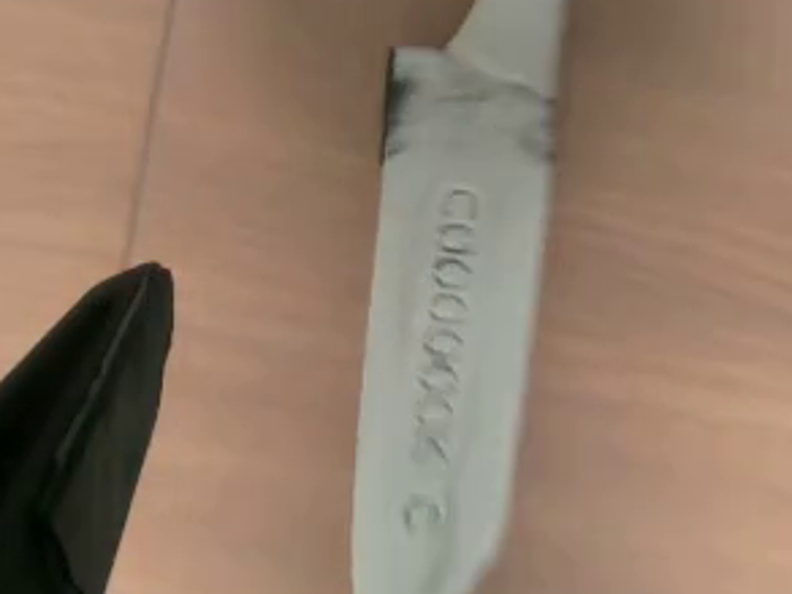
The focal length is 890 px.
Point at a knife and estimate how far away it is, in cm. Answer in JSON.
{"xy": [467, 150], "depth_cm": 24.0}
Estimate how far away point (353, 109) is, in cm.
25.4
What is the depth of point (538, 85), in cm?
24.1
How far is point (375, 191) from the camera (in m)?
0.255
